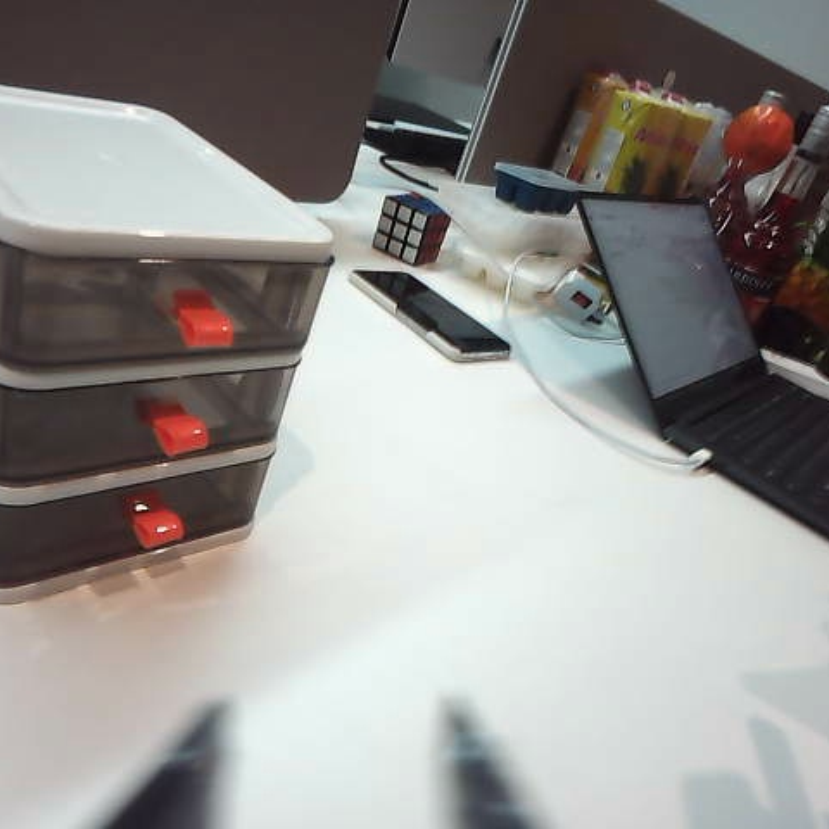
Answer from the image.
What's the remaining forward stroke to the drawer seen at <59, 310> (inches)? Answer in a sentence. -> Along where the gripper points, the separation between its tips and the drawer seen at <59, 310> is 7.0 inches.
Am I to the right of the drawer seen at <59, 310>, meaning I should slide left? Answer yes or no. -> Yes
